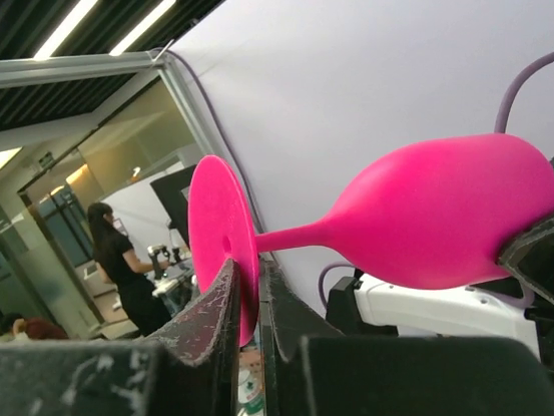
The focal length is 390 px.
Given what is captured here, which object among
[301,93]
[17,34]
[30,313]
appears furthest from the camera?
[30,313]

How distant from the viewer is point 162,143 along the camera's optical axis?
4158mm

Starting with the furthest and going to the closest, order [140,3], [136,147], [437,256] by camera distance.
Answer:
1. [136,147]
2. [140,3]
3. [437,256]

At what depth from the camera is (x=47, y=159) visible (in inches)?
185.09

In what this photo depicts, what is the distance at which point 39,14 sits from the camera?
249.1 cm

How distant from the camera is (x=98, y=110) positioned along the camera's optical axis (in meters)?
4.417

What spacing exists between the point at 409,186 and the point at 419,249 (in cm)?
2.7

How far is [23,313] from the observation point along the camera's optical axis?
15.854 ft

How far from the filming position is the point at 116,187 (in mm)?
4622

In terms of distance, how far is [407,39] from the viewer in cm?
67.5

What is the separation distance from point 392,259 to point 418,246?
0.041 feet

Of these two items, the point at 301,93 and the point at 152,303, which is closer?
the point at 301,93

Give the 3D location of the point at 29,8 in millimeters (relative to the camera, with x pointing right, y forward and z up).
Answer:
(-1534, 2367, 1236)

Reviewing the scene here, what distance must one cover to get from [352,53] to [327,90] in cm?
8.2

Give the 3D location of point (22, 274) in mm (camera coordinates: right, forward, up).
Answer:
(-3279, 4899, -852)

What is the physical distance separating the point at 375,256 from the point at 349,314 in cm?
30.1

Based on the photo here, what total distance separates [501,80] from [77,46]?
11.362ft

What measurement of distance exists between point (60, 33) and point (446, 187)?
335.9 centimetres

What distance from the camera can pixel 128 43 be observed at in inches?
140.57

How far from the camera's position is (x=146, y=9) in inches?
125.27

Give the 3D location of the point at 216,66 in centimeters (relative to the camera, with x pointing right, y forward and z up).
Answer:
(-13.2, 85.9, 31.0)

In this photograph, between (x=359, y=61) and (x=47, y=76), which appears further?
(x=359, y=61)

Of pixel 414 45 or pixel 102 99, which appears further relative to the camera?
pixel 102 99
